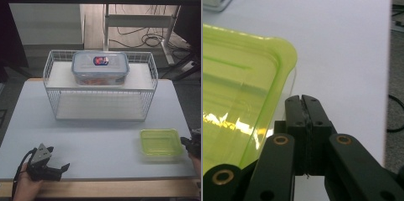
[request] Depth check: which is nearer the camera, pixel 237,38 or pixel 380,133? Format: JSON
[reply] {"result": "pixel 380,133"}
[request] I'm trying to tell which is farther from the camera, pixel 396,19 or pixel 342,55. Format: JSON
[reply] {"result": "pixel 396,19"}
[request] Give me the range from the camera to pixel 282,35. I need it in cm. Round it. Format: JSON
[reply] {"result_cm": 19}
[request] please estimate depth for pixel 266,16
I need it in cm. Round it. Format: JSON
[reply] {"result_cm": 21}
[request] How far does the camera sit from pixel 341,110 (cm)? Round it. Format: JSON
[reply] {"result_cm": 16}
